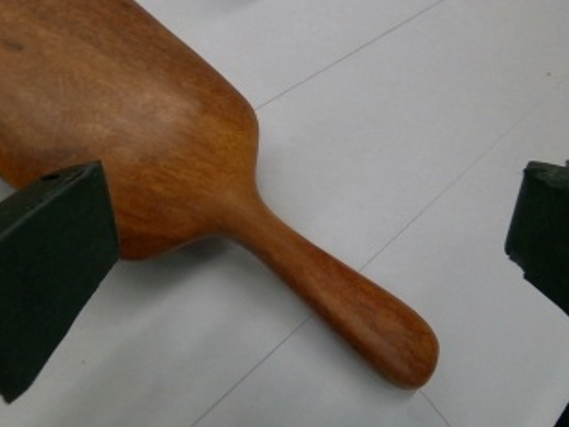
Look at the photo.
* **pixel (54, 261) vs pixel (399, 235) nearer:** pixel (54, 261)
